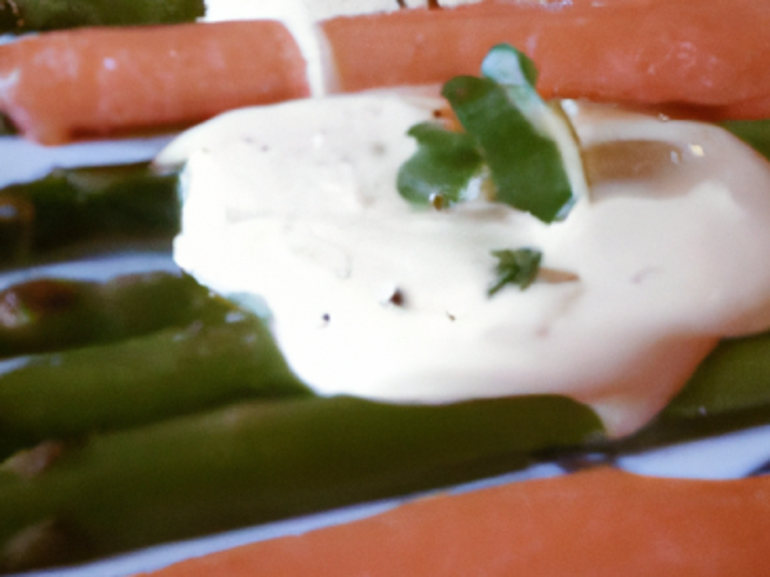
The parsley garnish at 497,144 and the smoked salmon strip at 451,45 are 4 centimetres apart.
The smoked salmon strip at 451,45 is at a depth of 20 centimetres.
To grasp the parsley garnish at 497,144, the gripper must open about 2 centimetres.
